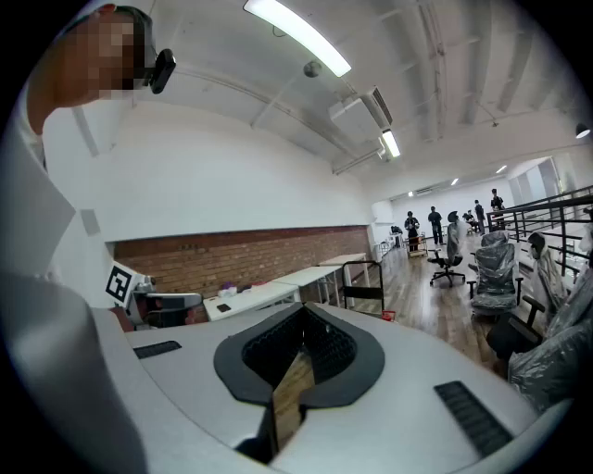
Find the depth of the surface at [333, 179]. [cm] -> 316.2 centimeters
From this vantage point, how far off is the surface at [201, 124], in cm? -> 122.1 centimeters
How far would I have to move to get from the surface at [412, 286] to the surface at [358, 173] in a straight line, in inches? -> 145.3 inches
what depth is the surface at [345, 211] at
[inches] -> 128.8 inches
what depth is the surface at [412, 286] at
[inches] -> 84.3 inches
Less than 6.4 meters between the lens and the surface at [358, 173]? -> yes
